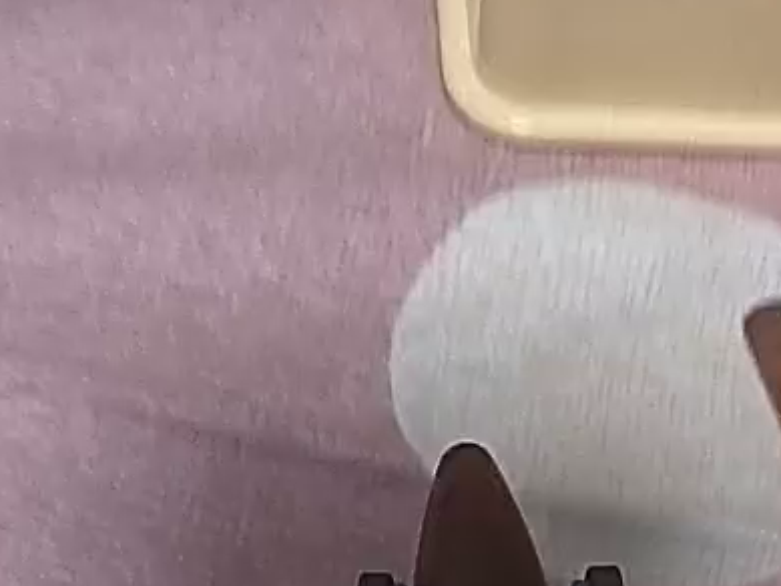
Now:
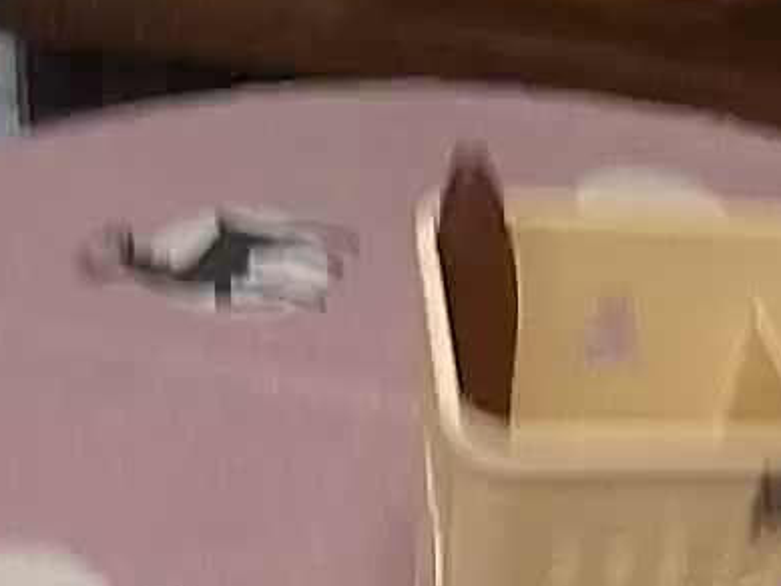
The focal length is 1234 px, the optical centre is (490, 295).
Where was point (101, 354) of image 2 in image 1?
out of view
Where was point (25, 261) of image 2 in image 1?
out of view
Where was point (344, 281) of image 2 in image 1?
out of view
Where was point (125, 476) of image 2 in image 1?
out of view
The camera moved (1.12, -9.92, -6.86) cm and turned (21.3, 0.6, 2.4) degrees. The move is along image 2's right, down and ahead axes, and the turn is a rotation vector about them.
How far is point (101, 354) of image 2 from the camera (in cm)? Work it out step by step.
Match in image 1: out of view, so can't triangulate
Depth by eye ~ 42.5 cm
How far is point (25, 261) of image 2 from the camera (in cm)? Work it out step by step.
Match in image 1: out of view, so can't triangulate
Depth by eye ~ 46.6 cm
